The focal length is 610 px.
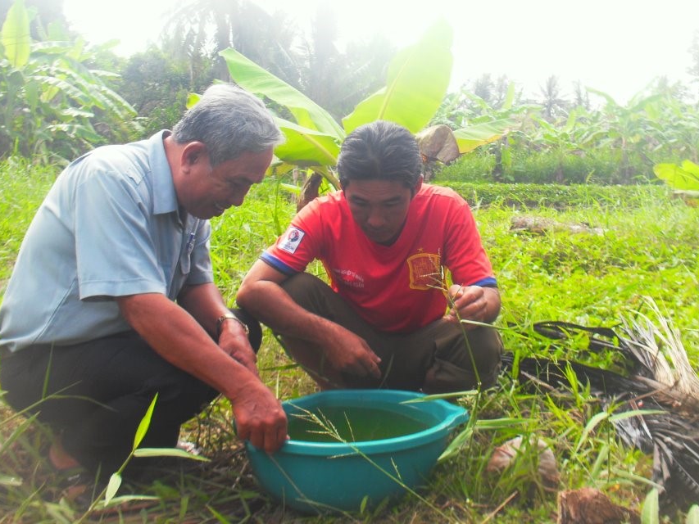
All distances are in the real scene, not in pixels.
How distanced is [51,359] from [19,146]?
21.0 ft

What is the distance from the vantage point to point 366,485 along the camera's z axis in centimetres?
156

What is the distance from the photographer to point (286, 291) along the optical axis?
2.28 metres

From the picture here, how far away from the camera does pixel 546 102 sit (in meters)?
33.3

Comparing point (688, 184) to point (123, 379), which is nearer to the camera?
point (123, 379)

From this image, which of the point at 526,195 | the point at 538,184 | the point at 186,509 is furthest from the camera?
the point at 538,184

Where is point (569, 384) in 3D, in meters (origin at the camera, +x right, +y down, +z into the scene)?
(0.83, 0.46, 2.30)

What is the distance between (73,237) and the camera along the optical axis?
171cm

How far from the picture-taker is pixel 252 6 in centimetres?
2380

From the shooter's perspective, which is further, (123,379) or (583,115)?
(583,115)

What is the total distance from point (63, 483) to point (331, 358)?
2.90ft

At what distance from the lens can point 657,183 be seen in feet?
36.9

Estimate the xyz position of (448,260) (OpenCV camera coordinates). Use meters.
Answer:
(0.37, 0.00, 2.27)

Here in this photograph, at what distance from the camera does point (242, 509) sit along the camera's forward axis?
1.74m

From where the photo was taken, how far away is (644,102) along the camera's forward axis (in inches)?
389

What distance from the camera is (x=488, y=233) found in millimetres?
4842

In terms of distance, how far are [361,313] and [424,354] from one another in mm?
300

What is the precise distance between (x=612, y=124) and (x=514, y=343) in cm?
1034

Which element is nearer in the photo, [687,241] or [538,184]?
[687,241]

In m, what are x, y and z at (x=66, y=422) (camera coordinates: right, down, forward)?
(-0.81, 0.46, 1.77)

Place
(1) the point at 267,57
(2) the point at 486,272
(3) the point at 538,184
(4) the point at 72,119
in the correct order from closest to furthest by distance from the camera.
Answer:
(2) the point at 486,272
(4) the point at 72,119
(3) the point at 538,184
(1) the point at 267,57

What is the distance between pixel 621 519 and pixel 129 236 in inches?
53.7

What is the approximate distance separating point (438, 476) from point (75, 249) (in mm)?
1187
